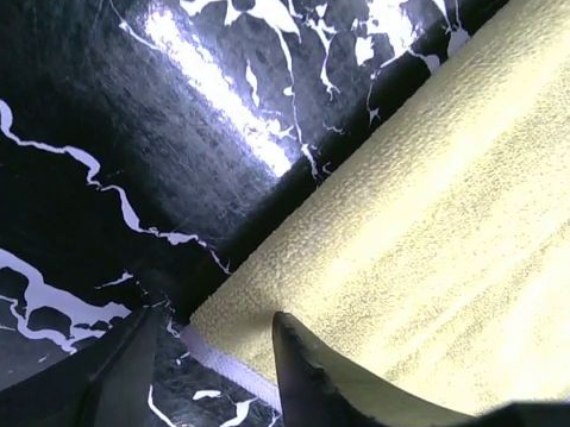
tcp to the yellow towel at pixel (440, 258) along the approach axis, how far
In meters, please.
I'd say 0.030 m.
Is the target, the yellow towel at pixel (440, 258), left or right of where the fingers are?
It's right for the yellow towel at pixel (440, 258).
